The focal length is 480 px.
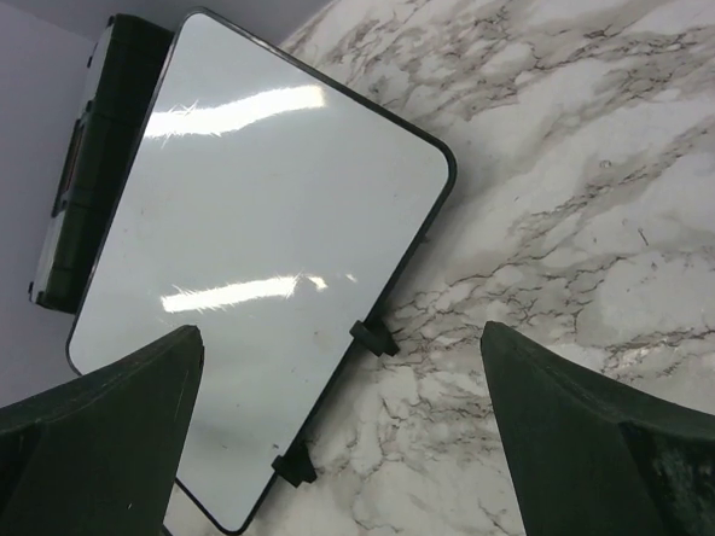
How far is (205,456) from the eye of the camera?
46.4cm

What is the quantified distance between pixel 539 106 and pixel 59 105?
2.398 ft

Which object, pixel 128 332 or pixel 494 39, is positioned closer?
pixel 494 39

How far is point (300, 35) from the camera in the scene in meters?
0.660

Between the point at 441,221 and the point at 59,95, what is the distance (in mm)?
682

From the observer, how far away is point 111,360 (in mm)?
513

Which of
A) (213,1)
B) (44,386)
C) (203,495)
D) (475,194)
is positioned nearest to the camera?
(475,194)

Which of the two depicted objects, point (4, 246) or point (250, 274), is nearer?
point (250, 274)

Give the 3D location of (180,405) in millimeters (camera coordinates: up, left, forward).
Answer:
(-37, 48, 129)

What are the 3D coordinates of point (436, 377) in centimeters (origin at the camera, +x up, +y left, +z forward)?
(-8.0, -5.8, 34.5)

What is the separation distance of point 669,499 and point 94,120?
684mm

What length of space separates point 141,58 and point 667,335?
665mm

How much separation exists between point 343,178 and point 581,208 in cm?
17.3

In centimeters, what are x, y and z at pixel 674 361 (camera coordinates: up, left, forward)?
(-4.6, -15.7, 23.1)

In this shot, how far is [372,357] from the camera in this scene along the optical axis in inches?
15.82

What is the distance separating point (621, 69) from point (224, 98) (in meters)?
0.308

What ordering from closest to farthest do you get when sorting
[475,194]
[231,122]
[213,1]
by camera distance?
1. [475,194]
2. [231,122]
3. [213,1]

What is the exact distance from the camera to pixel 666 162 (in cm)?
25.4

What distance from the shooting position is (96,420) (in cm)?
8.9

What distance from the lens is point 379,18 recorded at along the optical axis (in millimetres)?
510

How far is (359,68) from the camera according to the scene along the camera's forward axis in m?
0.518

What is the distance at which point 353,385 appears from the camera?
0.413 m

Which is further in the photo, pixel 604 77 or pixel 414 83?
pixel 414 83
